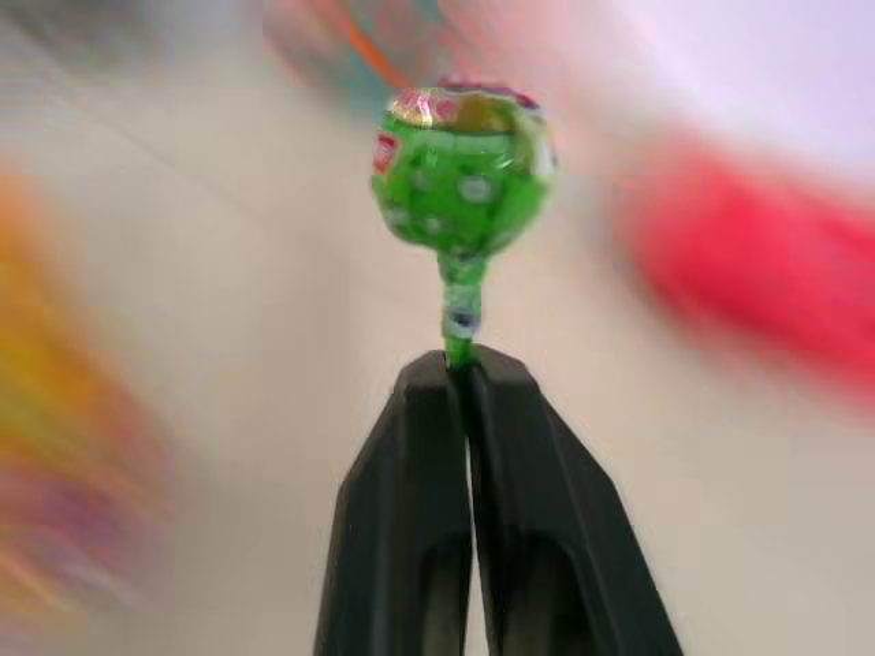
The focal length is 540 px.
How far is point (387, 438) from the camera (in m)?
0.067
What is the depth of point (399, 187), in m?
0.083
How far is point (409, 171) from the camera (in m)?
0.082
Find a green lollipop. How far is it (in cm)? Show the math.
Position in the image: (464, 171)
Edges: (374, 167), (513, 240)
Size in the image = √((513 − 374)² + (240 − 167)²) = 157 px
Actual size ≈ 2.5 cm
Distance = focal length × actual size ÷ size in the image = 540 × 2.5 ÷ 157 = 8.6 cm
